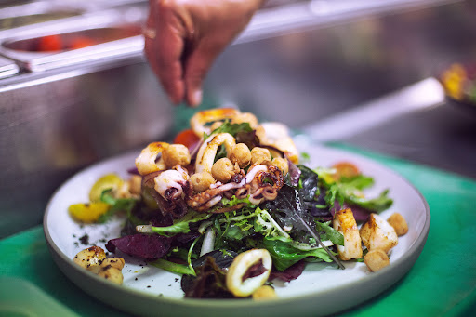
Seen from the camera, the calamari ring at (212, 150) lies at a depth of 17.8 in.
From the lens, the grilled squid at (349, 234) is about 17.2 in away.
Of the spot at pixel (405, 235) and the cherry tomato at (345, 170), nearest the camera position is the spot at pixel (405, 235).
